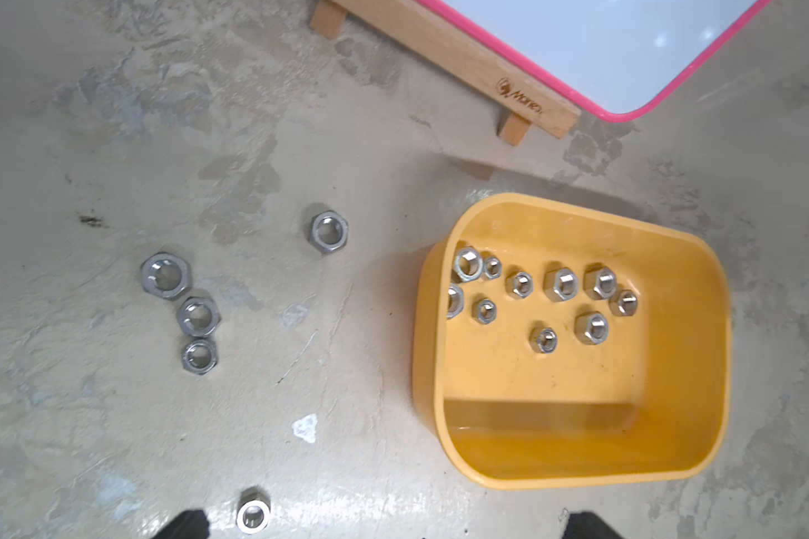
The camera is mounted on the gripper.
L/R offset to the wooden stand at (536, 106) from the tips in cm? My estimate is 9.5 centimeters right.
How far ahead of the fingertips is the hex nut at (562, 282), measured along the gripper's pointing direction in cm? Roughly 22.4 centimeters ahead of the tips.
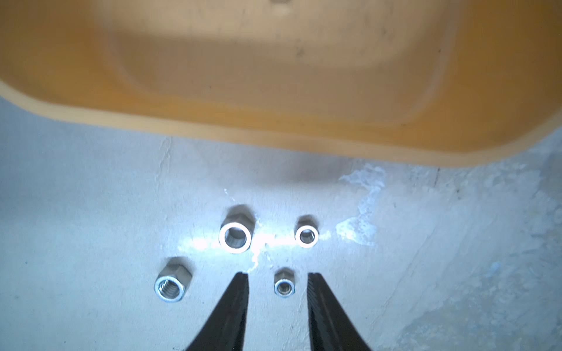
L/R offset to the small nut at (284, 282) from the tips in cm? My estimate is 0.4 centimeters right.
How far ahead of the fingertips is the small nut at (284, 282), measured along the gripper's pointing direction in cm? Roughly 4.6 centimeters ahead of the tips.
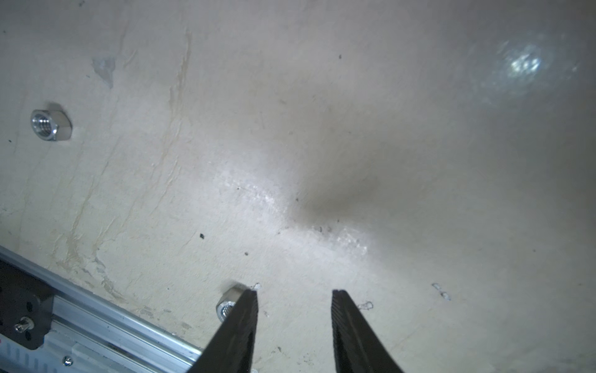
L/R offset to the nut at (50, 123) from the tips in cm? My estimate is 16.9 centimeters left.
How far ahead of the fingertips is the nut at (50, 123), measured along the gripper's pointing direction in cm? Roughly 8.2 centimeters ahead of the tips.
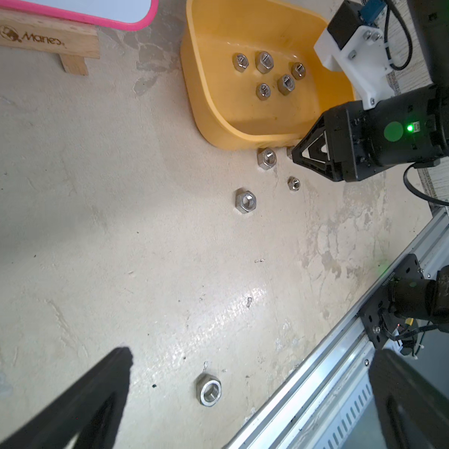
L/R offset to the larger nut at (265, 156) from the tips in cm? My estimate is 1.4 centimeters right.
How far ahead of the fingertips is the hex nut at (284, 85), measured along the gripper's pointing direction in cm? Roughly 34.9 centimeters ahead of the tips.
